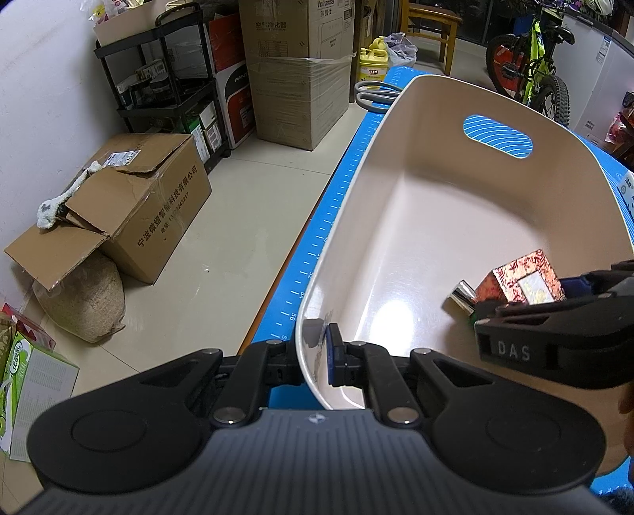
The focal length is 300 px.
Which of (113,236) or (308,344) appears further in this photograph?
(113,236)

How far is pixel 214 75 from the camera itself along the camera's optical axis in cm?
78.1

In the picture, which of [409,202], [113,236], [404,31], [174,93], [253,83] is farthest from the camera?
[404,31]

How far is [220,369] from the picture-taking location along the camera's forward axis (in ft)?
0.275

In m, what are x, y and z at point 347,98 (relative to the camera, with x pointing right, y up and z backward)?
(0.111, 0.682, -1.115)

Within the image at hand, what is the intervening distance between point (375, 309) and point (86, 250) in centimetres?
63.6

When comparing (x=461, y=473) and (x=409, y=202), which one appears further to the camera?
(x=409, y=202)

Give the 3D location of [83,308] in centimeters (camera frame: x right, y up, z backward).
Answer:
(-59.9, -12.2, -56.0)

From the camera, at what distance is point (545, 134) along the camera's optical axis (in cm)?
21.8

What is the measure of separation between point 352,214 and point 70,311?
2.580 ft

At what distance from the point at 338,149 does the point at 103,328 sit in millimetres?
989

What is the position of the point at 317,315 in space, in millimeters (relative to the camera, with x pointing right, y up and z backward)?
(-1, -22, -116)

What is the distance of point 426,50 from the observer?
181.3 cm

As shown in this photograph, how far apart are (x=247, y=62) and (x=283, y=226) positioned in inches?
22.96

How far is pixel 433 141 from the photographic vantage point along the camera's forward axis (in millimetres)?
282

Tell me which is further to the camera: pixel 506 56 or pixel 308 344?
pixel 506 56

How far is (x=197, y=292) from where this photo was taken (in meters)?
0.745

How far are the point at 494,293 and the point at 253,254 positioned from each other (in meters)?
0.711

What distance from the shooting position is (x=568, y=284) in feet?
0.480

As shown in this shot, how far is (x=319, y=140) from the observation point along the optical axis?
1.063m

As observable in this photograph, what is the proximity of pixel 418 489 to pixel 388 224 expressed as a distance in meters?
0.250

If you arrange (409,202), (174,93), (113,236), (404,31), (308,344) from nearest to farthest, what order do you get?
(308,344) → (409,202) → (113,236) → (174,93) → (404,31)

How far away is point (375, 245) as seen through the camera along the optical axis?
0.251 meters
